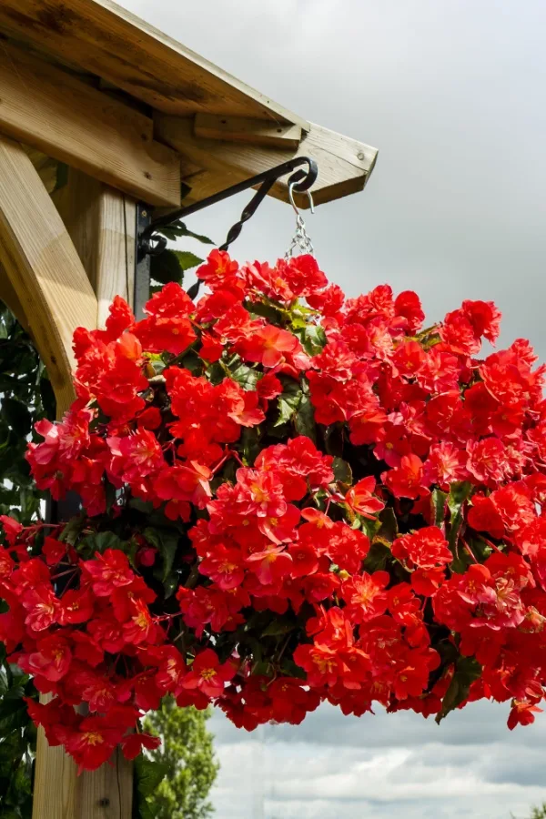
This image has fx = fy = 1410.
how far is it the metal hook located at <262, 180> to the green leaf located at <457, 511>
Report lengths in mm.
around 699 millimetres
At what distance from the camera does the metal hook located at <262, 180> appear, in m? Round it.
around 2.10 metres
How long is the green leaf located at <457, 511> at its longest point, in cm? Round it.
around 9 centimetres
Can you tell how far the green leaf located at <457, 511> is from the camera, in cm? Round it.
around 162 centimetres
